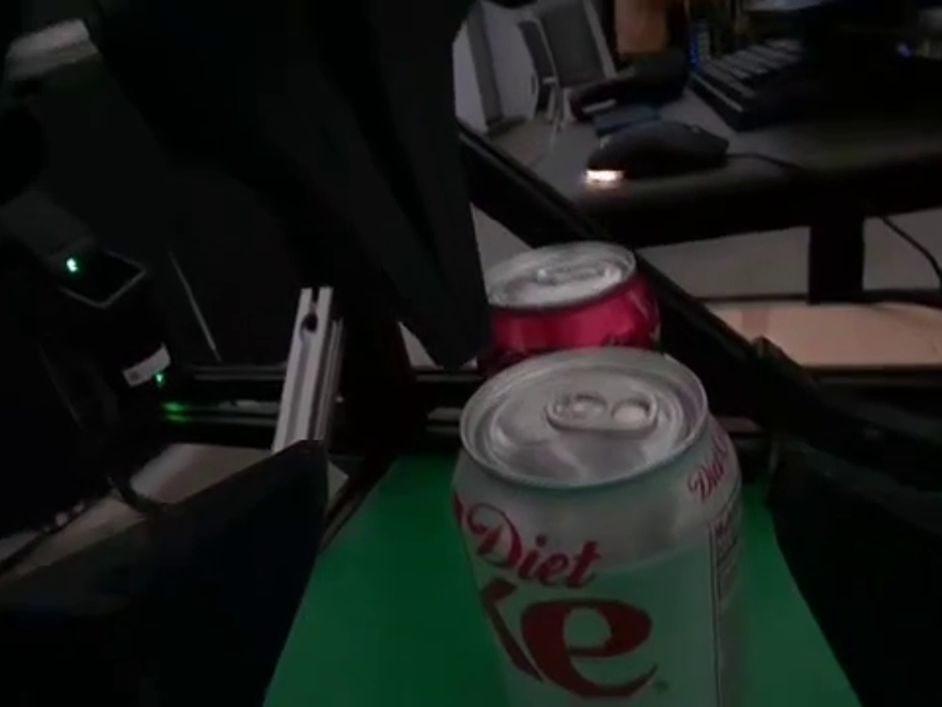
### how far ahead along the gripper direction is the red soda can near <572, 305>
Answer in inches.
3.7 inches or so.

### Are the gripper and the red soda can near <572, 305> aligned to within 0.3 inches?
no

